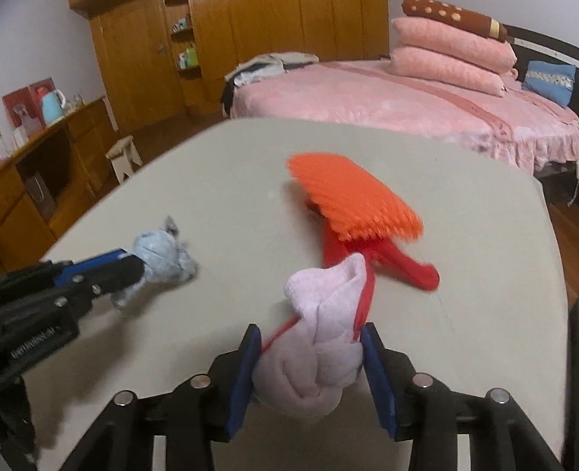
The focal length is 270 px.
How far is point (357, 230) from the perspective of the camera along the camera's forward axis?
0.156 meters

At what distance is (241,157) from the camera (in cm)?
35.8

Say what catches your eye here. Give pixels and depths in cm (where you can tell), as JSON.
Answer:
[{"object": "red sock", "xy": [379, 255], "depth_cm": 16.3}, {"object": "wooden wardrobe", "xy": [265, 18]}, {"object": "blue sock", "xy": [161, 260], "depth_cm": 16.5}, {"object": "knotted pale-pink sock", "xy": [322, 338], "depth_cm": 10.3}]

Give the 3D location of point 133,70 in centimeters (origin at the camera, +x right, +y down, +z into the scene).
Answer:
(-199.4, -211.6, 250.6)

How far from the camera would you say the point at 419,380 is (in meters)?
0.067

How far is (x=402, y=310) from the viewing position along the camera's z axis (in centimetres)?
15.5

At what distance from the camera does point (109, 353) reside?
0.155 metres

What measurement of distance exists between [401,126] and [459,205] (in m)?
0.416

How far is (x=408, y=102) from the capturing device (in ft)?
2.293

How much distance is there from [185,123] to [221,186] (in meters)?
2.922

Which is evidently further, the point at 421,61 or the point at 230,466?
the point at 421,61

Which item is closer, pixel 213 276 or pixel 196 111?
pixel 213 276

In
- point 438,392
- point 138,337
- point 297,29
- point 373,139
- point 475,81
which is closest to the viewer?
point 438,392

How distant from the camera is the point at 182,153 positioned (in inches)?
16.62

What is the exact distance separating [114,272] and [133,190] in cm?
26.8

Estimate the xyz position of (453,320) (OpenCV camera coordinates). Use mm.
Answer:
(103, 52, 142)

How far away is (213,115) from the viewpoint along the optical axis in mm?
2736

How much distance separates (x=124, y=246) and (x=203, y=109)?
3.109 metres
